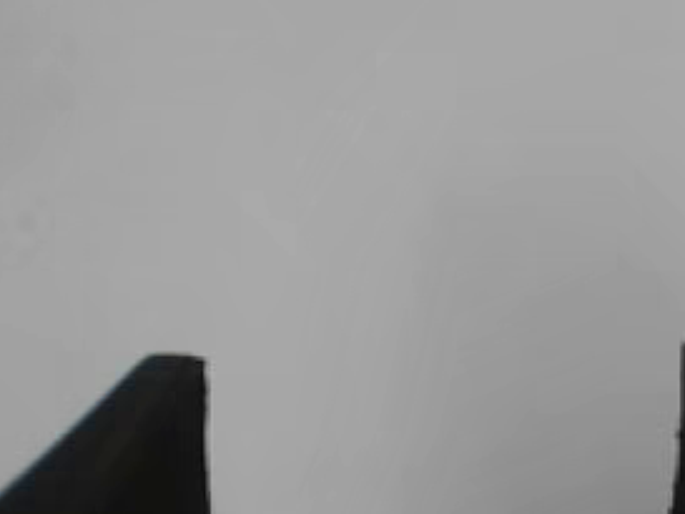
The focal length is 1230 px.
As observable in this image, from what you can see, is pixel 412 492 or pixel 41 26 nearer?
pixel 412 492

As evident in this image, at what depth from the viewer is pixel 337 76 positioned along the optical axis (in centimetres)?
44.7

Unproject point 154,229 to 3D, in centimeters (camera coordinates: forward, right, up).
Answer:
(41.7, -6.2, 0.9)

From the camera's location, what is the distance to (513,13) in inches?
18.06

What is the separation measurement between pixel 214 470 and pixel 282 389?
0.03 meters

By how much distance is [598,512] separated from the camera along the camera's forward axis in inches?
14.05

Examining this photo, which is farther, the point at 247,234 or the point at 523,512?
the point at 247,234

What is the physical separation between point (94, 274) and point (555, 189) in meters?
0.15

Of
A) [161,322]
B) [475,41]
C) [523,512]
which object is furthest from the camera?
[475,41]

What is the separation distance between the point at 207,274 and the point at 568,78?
14.8 centimetres

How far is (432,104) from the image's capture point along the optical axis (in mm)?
439

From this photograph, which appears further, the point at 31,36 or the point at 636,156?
the point at 31,36

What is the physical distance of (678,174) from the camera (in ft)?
1.36

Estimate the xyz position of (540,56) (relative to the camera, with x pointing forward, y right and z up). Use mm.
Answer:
(448, 73, 74)

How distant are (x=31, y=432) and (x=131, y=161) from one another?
101mm

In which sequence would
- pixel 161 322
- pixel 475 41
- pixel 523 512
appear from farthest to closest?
pixel 475 41 > pixel 161 322 > pixel 523 512

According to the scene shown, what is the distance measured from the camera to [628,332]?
0.39 m

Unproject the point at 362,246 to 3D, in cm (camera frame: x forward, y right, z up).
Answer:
(40.9, 0.7, 0.3)

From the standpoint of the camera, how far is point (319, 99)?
1.453 feet

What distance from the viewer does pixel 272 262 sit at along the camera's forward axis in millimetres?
407

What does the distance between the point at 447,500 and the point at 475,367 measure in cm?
4.3

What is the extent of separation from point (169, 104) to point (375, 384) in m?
0.13

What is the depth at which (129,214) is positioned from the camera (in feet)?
1.38
